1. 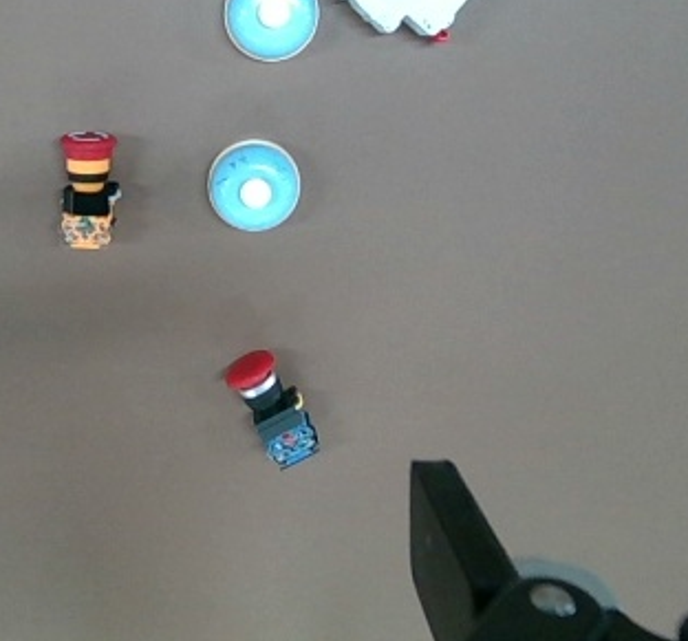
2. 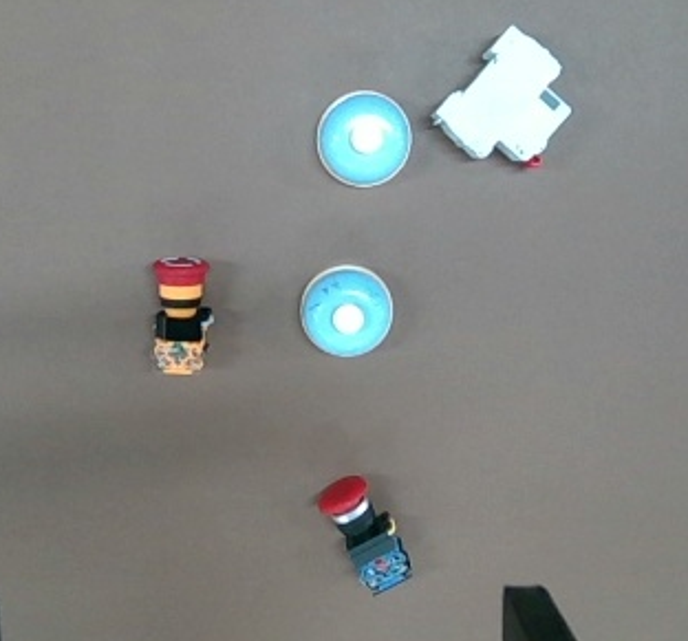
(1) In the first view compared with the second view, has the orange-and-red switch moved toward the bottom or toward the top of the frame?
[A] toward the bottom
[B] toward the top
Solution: B
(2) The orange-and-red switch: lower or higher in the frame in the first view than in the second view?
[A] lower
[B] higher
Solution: B
